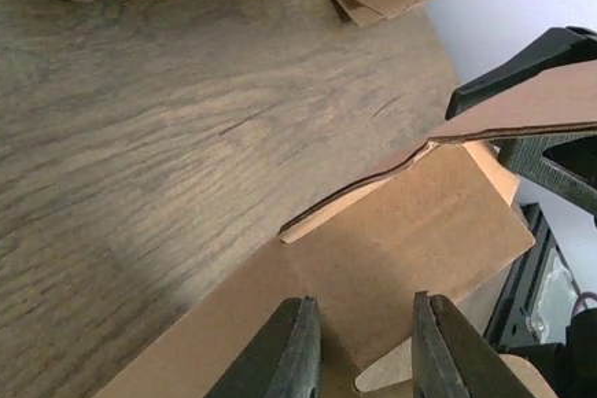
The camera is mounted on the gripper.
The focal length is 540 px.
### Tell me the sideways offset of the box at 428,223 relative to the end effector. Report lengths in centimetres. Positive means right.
1.7

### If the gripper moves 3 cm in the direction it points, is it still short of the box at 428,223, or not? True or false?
true

